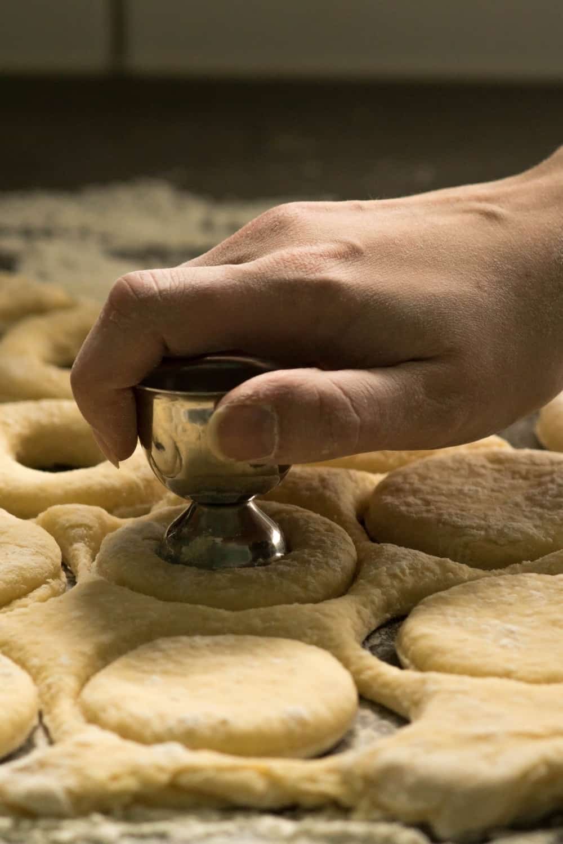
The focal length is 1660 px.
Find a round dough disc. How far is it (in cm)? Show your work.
Position in the image: (226, 696)
Edges: (82, 691), (355, 701)
Size in pixels = √((355 − 82)² + (701 − 691)²) = 273 px
Real size ≈ 7.2 cm
Distance from the camera = focal length × real size / size in pixels = 1660 × 7.2 / 273 = 43.8 cm
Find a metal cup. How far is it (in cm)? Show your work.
Position in the image: (204, 472)
Edges: (177, 359), (233, 566)
Size in pixels = √((233 − 177)² + (566 − 359)²) = 214 px
Real size ≈ 6.4 cm
Distance from the camera = focal length × real size / size in pixels = 1660 × 6.4 / 214 = 49.6 cm
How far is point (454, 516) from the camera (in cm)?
53.2
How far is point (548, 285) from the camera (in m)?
0.536
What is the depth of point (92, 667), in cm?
46.0
